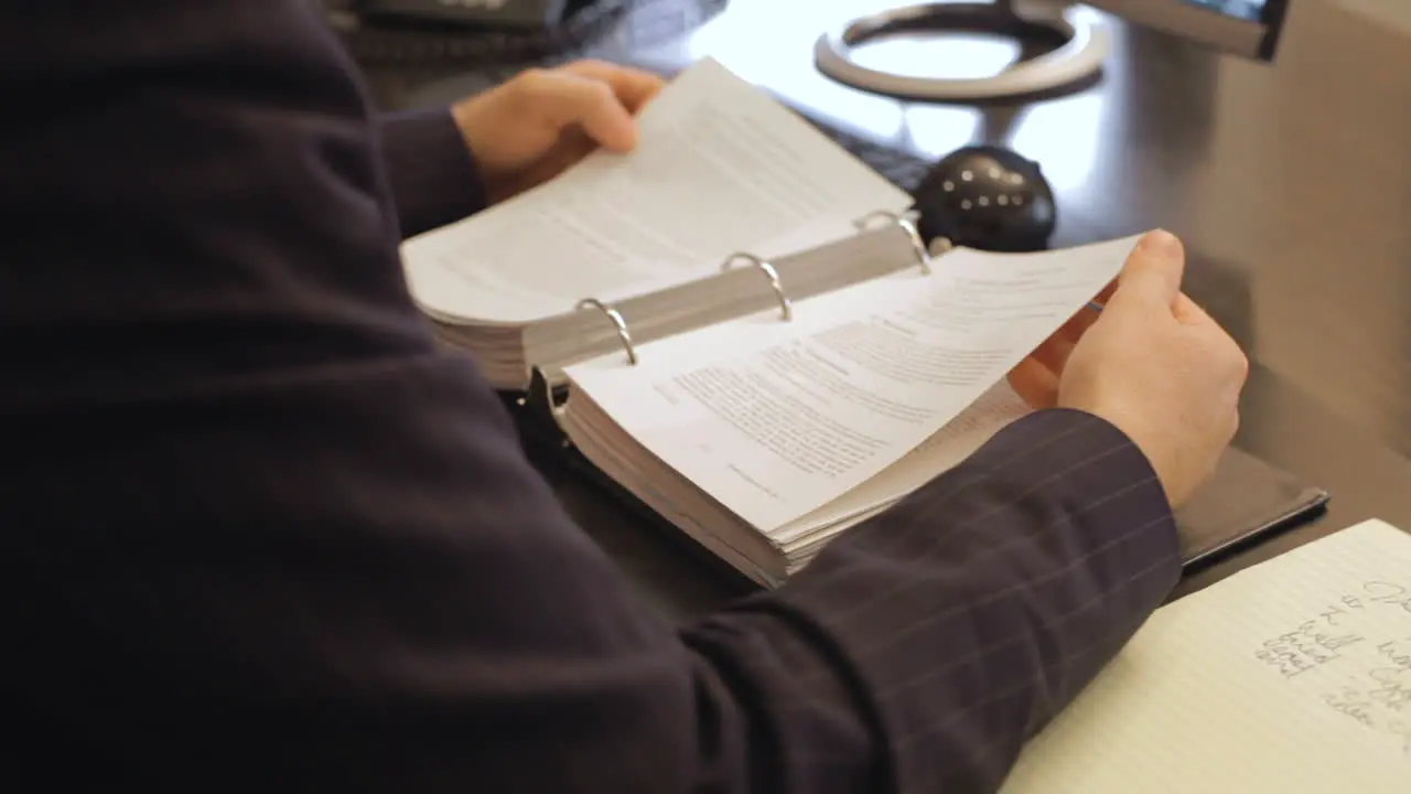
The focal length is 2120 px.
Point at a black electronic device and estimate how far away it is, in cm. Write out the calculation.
Position in the image: (987, 201)
Opposite edges: (913, 190), (1056, 212)
Span in the image = √((1056 - 913)² + (212 - 190)²) = 145 px
Physical span ≈ 7.0 cm
Depth = focal length × physical span / span in the image = 2120 × 7.0 / 145 = 102.3 cm
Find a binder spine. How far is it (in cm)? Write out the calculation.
Position in the image: (553, 396)
Opposite edges: (519, 400), (913, 222)
Span in the image = √((913 - 519)² + (400 - 222)²) = 432 px
Physical span ≈ 19.1 cm
Depth = focal length × physical span / span in the image = 2120 × 19.1 / 432 = 93.7 cm
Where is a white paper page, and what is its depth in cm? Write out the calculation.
Position in the image: (842, 377)
Opposite edges: (644, 446), (1134, 242)
Span in the image = √((1134 - 644)² + (446 - 242)²) = 531 px
Physical span ≈ 22.6 cm
Depth = focal length × physical span / span in the image = 2120 × 22.6 / 531 = 90.2 cm
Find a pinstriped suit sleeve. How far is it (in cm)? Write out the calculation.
Position in the image: (429, 170)
Opposite edges: (407, 110), (448, 222)
Span in the image = √((448 - 407)² + (222 - 110)²) = 119 px
Physical span ≈ 6.3 cm
Depth = focal length × physical span / span in the image = 2120 × 6.3 / 119 = 112.2 cm
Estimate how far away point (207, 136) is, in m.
0.63
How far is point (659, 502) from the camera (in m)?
0.87
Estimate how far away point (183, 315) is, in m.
0.62
